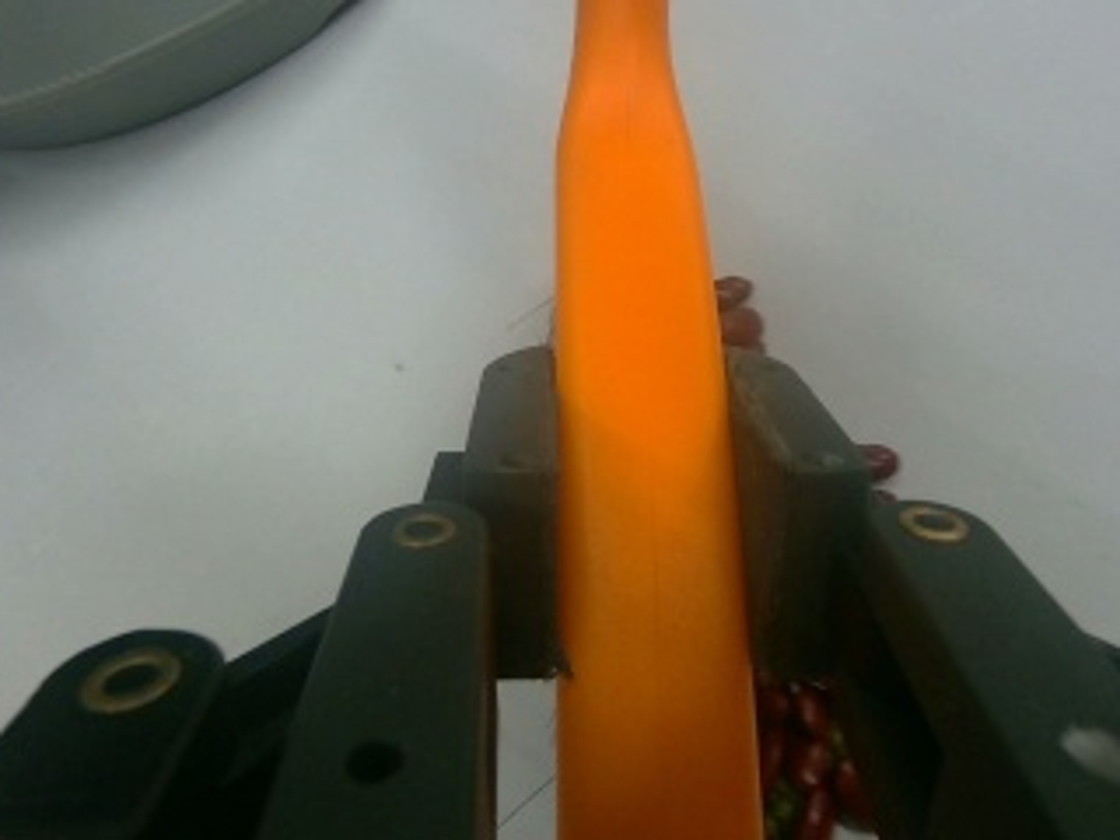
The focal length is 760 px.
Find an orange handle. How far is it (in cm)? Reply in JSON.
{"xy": [656, 750], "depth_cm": 7.8}
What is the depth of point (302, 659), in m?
0.070
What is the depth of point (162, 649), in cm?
6.3
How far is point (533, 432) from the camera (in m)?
0.085
